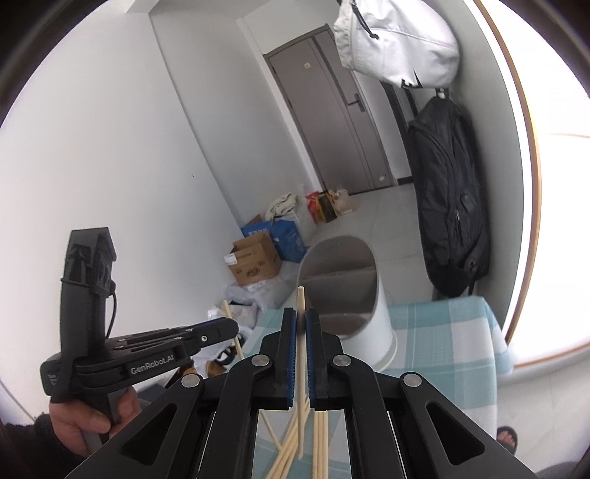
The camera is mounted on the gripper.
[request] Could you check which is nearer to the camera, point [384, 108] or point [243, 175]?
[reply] Point [243, 175]
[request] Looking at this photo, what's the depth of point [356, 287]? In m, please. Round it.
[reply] 0.3m
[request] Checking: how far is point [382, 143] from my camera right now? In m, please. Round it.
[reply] 2.1m
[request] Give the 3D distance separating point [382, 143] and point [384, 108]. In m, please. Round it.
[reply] 0.4m
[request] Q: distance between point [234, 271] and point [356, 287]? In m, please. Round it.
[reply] 1.1m
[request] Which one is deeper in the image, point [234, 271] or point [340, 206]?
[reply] Point [340, 206]
